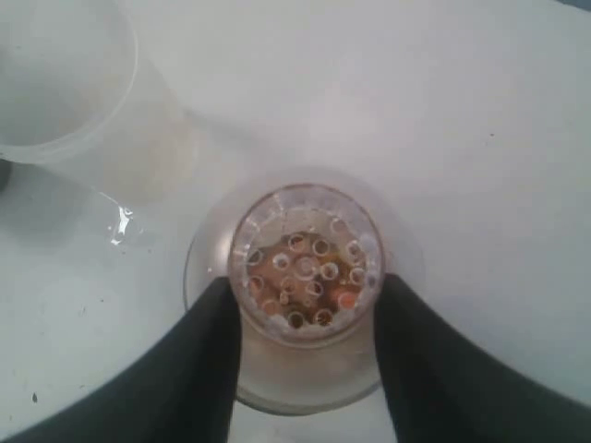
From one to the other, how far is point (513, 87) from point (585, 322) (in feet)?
0.604

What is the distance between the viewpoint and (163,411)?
64 millimetres

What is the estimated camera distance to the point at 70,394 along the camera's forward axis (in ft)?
1.035

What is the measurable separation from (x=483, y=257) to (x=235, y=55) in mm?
252

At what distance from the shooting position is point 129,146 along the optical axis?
0.847 ft

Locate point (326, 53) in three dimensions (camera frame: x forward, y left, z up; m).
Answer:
(0.380, -0.026, 0.122)

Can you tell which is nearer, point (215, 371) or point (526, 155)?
point (215, 371)

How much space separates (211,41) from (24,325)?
0.858ft

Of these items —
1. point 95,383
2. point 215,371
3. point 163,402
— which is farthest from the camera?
point 95,383

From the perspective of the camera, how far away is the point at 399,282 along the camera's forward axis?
0.360 ft

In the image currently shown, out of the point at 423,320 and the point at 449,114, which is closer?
the point at 423,320

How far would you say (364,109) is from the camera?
1.202ft

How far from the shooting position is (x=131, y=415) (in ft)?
0.207

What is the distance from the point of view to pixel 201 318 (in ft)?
0.311

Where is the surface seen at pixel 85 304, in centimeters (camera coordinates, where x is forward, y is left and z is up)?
(33.1, 15.1, -7.5)

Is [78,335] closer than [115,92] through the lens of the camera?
No

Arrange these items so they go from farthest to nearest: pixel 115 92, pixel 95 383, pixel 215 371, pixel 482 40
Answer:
pixel 482 40
pixel 95 383
pixel 115 92
pixel 215 371

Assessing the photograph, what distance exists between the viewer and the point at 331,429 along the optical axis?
0.307m

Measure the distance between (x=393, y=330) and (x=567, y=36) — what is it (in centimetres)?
38.2

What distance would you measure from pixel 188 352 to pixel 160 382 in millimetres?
10

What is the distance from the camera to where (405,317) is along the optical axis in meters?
0.093

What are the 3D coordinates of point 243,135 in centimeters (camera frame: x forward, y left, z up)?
(36.2, 4.1, 5.2)

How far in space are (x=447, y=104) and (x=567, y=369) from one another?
209 mm
